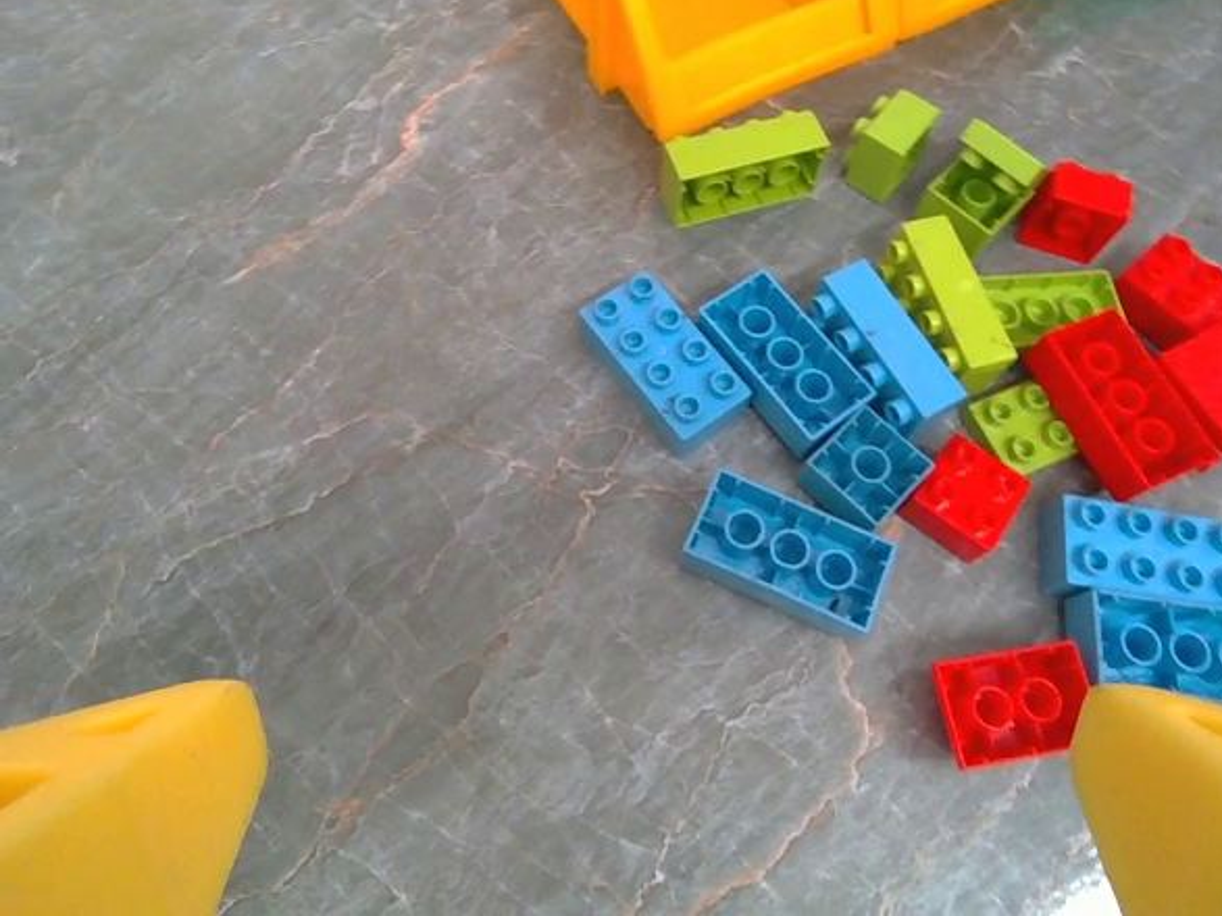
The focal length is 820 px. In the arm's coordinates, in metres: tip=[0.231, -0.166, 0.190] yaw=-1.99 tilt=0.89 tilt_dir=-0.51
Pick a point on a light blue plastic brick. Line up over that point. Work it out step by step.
Light blue plastic brick: pixel (756, 542)
Where the gripper would land: (618, 767)
Gap right in the picture ≈ 0.043 m
Gap up in the picture ≈ 0.066 m
Picture right, in the arm's axes = (cos(yaw), sin(yaw)) = (cos(-1.99), sin(-1.99)) = (-0.407, -0.913)
Picture up, in the arm's axes = (-sin(yaw), cos(yaw)) = (0.913, -0.407)
Move = gap right * picture right + gap up * picture up = 0.043 * (-0.407, -0.913) + 0.066 * (0.913, -0.407) = (0.043, -0.066) m
Target = tip + move = (0.231, -0.166) + (0.043, -0.066) = (0.274, -0.232) m
Distance to move = sqrt(0.043^2 + (-0.066)^2) = 0.079 m
Lined up before the move (within 0.02 m)? 0.079 >= 0.02, so no
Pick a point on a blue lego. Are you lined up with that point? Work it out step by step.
Blue lego: pixel (1195, 650)
Where the gripper would land: (618, 767)
Gap right in the picture ≈ 0.186 m
Gap up in the picture ≈ 0.032 m
Picture right, in the arm's axes = (cos(yaw), sin(yaw)) = (cos(-1.99), sin(-1.99)) = (-0.407, -0.913)
Picture up, in the arm's axes = (-sin(yaw), cos(yaw)) = (0.913, -0.407)
Move = gap right * picture right + gap up * picture up = 0.186 * (-0.407, -0.913) + 0.032 * (0.913, -0.407) = (-0.046, -0.183) m
Target = tip + move = (0.231, -0.166) + (-0.046, -0.183) = (0.185, -0.349) m
Distance to move = sqrt((-0.046)^2 + (-0.183)^2) = 0.189 m
Lined up (within 0.02 m)? 0.189 >= 0.02, so no
